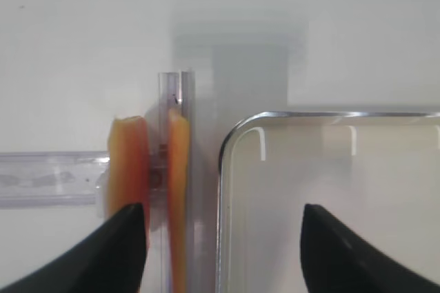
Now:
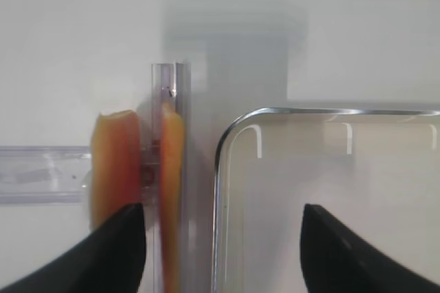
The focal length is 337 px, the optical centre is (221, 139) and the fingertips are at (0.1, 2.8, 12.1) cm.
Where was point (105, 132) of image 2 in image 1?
[120, 134]
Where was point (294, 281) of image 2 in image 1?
[295, 282]
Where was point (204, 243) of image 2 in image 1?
[209, 243]
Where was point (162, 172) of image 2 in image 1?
[170, 174]
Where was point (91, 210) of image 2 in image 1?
[106, 210]
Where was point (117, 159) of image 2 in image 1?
[130, 159]
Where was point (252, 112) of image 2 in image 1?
[252, 116]
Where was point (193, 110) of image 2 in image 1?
[197, 116]
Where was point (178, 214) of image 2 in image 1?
[184, 214]
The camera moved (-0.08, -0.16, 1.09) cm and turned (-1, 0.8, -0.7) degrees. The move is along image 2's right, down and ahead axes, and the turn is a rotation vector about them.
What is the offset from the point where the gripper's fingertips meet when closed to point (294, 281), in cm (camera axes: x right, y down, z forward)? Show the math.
In image 1: (295, 282)
Lens distortion: small
Without the rotation = (295, 282) rotated by (1, -0.8, 0.7) degrees = (288, 276)
Shift in x = 288 - 294 = -6 px, too small to triangulate
Depth: about 23.8 cm
Right of the camera = (x - centre x) * depth / focal length = (294 - 221) * 23.8 / 337 = 5.2 cm
Down from the camera = (y - centre y) * depth / focal length = (281 - 139) * 23.8 / 337 = 10.0 cm
From the fingertips = (right, down, depth) - fingertips = (5.2, 10.0, 23.8) - (0.1, 2.8, 12.1) = (5.1, 7.2, 11.7) cm
Would closing now pinch that exact spot? no
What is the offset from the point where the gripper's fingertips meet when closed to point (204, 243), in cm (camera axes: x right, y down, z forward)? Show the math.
In image 1: (209, 243)
Lens distortion: small
Without the rotation = (209, 243) rotated by (1, -0.8, 0.7) degrees = (203, 236)
Shift in y = 236 - 243 = -7 px, too small to triangulate
Depth: about 22.3 cm
Right of the camera = (x - centre x) * depth / focal length = (204 - 221) * 22.3 / 337 = -1.1 cm
Down from the camera = (y - centre y) * depth / focal length = (243 - 139) * 22.3 / 337 = 6.9 cm
From the fingertips = (right, down, depth) - fingertips = (-1.1, 6.9, 22.3) - (0.1, 2.8, 12.1) = (-1.2, 4.1, 10.2) cm
Would closing now pinch that exact spot? no
